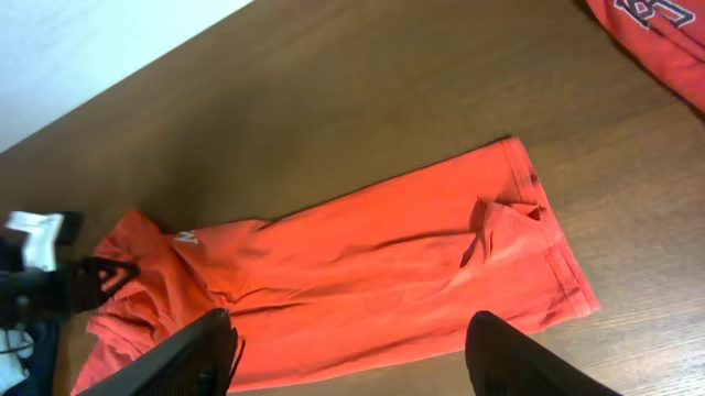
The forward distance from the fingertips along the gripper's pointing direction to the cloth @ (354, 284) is 282mm.
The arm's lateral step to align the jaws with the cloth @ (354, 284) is 4mm right.
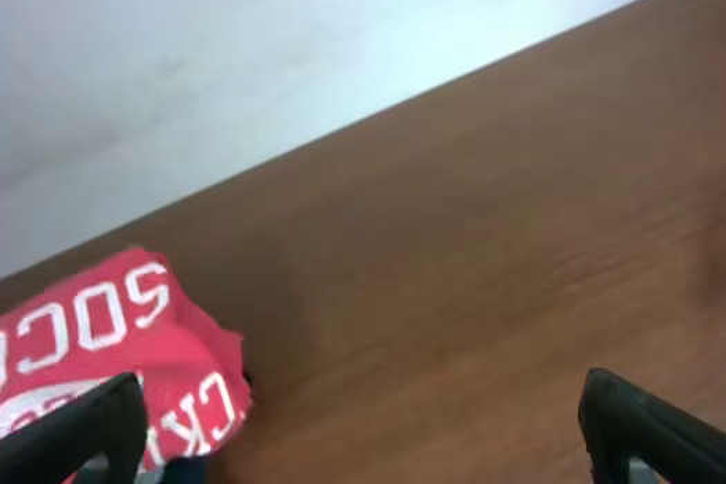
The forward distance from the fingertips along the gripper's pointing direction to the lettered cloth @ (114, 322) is 177mm.
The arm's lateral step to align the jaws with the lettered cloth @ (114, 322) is 173mm left.
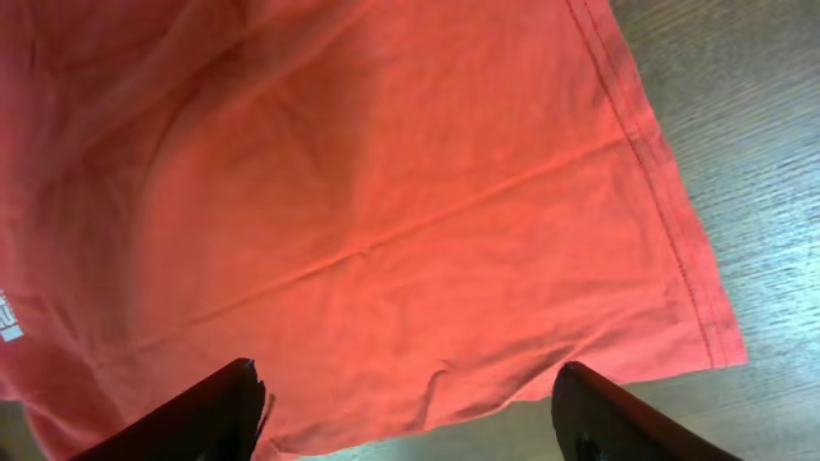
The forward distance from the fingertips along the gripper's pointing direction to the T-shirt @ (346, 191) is 166mm.
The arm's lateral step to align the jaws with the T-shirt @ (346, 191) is 37mm left.
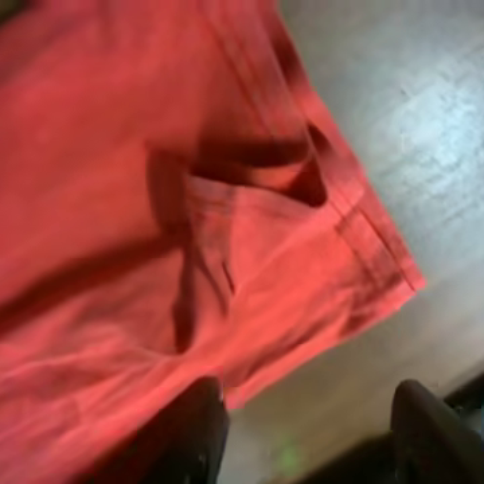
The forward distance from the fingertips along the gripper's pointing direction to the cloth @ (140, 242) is 99mm.
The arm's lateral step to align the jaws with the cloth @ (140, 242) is 72mm left.
